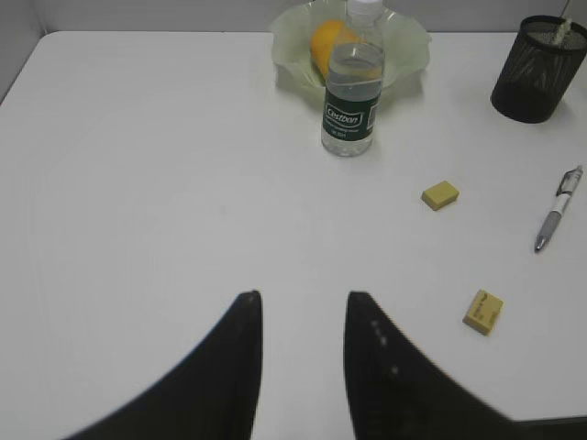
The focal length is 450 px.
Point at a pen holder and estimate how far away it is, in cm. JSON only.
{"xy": [536, 70], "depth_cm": 51.7}
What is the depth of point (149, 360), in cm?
34.9
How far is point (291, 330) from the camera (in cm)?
37.0
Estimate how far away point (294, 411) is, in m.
0.329
